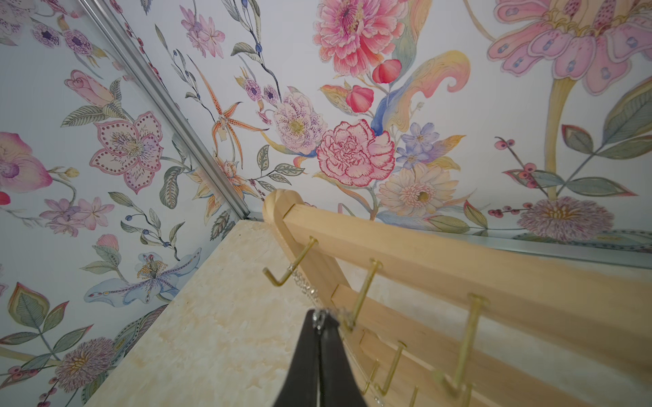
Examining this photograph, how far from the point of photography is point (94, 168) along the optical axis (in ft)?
1.568

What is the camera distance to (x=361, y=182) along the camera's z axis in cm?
44.3

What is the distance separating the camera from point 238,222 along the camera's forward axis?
2.311 ft

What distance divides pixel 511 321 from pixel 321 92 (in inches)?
13.98

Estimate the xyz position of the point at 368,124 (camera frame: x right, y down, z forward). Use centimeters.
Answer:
(8.0, -10.5, 36.3)

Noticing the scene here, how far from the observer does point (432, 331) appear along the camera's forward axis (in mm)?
148

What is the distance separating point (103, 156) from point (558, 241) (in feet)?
2.778

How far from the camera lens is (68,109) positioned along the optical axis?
0.445 meters

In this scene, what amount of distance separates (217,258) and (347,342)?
496 mm

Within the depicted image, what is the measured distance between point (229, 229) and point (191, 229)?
0.393 ft

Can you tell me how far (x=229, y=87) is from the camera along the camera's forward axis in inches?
17.85

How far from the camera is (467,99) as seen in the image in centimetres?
28.1

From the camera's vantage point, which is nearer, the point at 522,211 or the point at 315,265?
the point at 315,265

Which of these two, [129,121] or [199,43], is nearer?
[199,43]

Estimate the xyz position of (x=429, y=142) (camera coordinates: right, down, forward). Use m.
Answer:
(0.163, -0.072, 0.335)

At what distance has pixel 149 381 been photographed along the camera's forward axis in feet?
1.361

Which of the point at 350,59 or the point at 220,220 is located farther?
the point at 220,220
